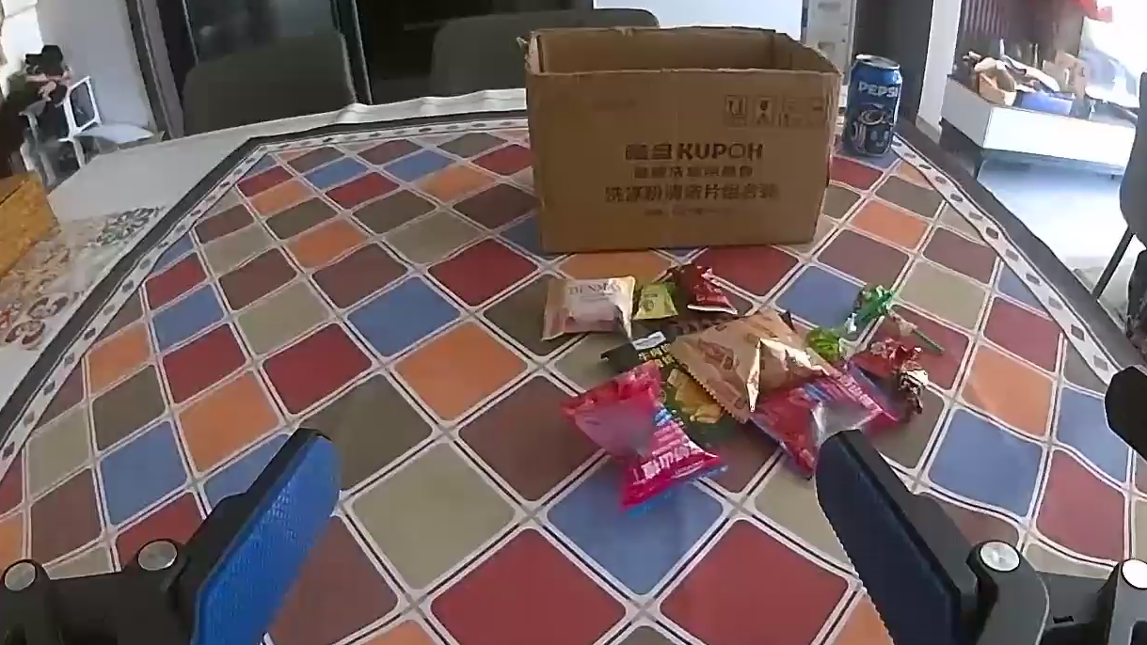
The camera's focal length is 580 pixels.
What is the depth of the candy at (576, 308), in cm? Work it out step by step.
Real size ~ 5.9 cm
Edge pixels: (545, 309), (631, 307)
Apparent size = sqrt((631 - 545)**2 + (309 - 307)**2) = 86 px
Depth = focal length * real size / apparent size = 580 * 5.9 / 86 = 39.8 cm
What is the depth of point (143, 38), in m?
1.444
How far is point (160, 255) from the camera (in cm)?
51.1
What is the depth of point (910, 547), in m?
0.068
